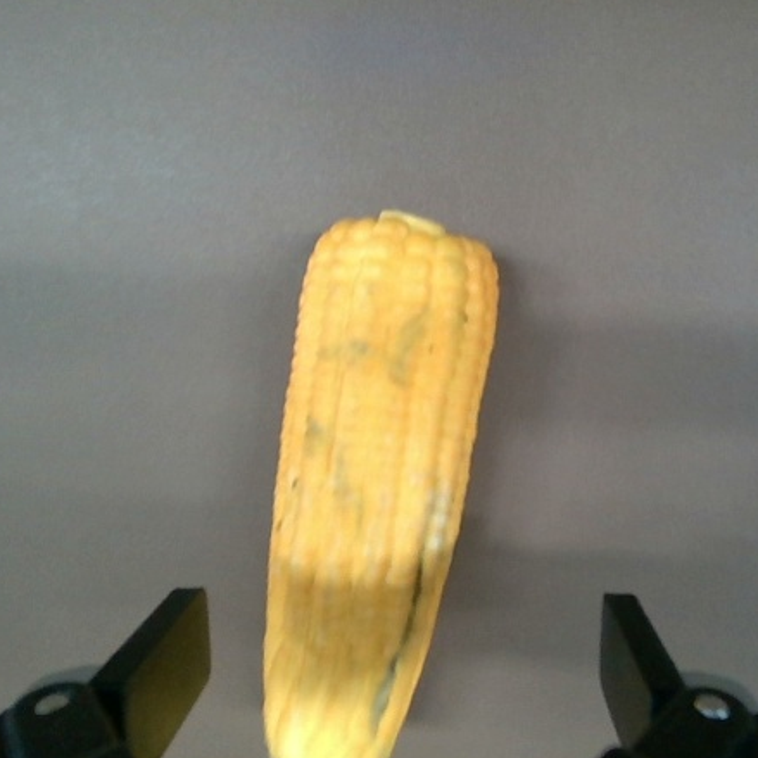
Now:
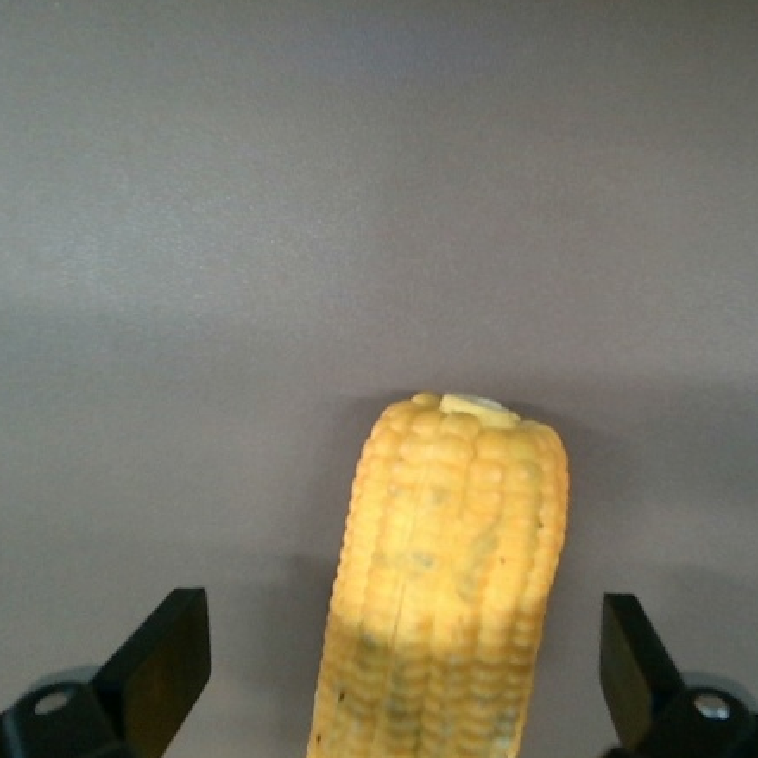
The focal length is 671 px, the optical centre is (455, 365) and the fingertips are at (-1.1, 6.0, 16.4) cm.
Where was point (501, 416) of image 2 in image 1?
[430, 226]
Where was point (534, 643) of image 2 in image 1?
[465, 432]
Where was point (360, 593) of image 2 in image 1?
[307, 389]
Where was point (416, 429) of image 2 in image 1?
[352, 234]
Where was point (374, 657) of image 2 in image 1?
[319, 442]
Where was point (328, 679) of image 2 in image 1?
[284, 472]
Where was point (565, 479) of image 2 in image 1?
[492, 283]
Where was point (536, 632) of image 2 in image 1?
[466, 422]
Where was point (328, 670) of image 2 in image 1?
[284, 465]
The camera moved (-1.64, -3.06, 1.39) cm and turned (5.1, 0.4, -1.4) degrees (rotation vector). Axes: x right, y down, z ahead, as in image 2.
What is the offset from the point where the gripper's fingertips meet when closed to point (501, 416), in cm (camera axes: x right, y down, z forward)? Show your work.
In image 1: (430, 226)
Lens distortion: small
Without the rotation = (430, 226) rotated by (-5.1, -0.4, 1.4) degrees = (428, 287)
Disparity in y = 287 - 416 = -129 px
Pixels from centre = 287 - 365 = -78 px
Depth = (focal length * move down - pixels from centre * move ahead) / disparity = (671 * (-3.06) - (-78) * 1.39) / (-129) = (-2053.26 - (-108.42)) / (-129) = -1944.84 / (-129) = 15.1 cm
Right of the camera = (x - centre x) * depth / focal length = (501 - 455) * 15.1 / 671 = 1.0 cm
Down from the camera = (y - centre y) * depth / focal length = (416 - 365) * 15.1 / 671 = 1.1 cm
From the fingertips = (right, down, depth) - fingertips = (1.0, 1.1, 15.1) - (-1.1, 6.0, 16.4) = (2.1, -4.9, -1.3) cm
Between the fingers? no
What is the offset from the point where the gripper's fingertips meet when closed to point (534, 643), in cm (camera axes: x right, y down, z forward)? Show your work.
In image 1: (465, 432)
Lens distortion: small
Without the rotation = (465, 432) rotated by (-5.1, -0.4, 1.4) degrees = (458, 493)
Disparity in y = 493 - 643 = -150 px
Pixels from centre = 493 - 365 = 128 px
Depth = (focal length * move down - pixels from centre * move ahead) / disparity = (671 * (-3.06) - 128 * 1.39) / (-150) = (-2053.26 - 177.92) / (-150) = -2231.18 / (-150) = 14.9 cm
Right of the camera = (x - centre x) * depth / focal length = (534 - 455) * 14.9 / 671 = 1.8 cm
Down from the camera = (y - centre y) * depth / focal length = (643 - 365) * 14.9 / 671 = 6.2 cm
From the fingertips = (right, down, depth) - fingertips = (1.8, 6.2, 14.9) - (-1.1, 6.0, 16.4) = (2.9, 0.2, -1.5) cm
Between the fingers? maybe
